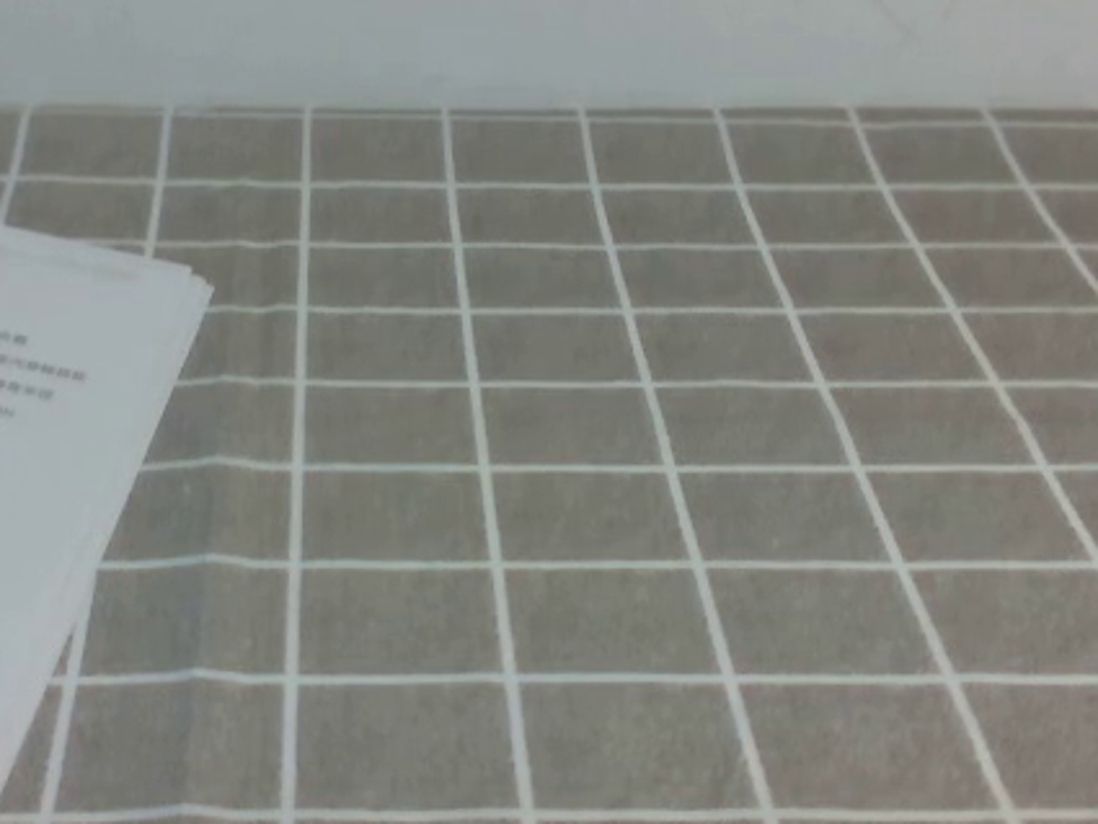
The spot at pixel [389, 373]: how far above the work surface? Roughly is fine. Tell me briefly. Its height is 0 centimeters.
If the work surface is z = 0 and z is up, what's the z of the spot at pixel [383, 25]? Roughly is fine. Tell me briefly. It's 3 centimeters up.
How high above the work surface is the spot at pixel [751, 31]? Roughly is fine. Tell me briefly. It's 3 centimeters up.
